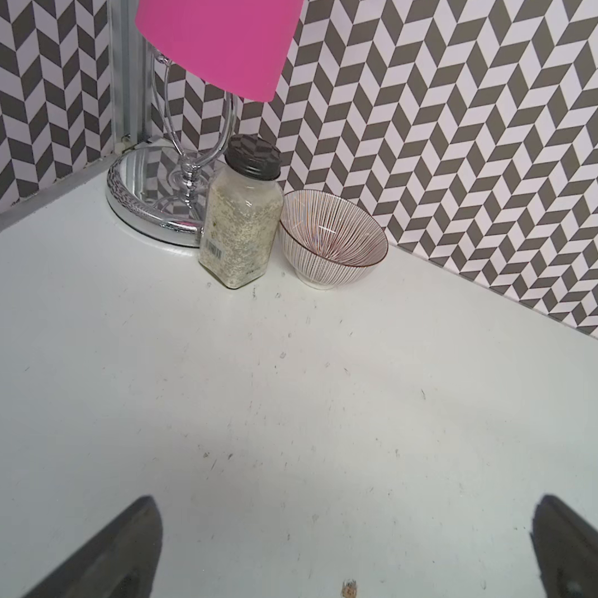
Holding the gripper in place, would the chrome stand @ (158, 178) need a rightward shift to come in line with it? Yes or no?
Yes
To reach the striped bowl @ (333, 238), which way would the chrome stand @ (158, 178) need to slide across the image, right or left?
right
Which way across the photo must the spice jar be dragged so that it reaches the striped bowl @ (333, 238)? Answer right or left.
right
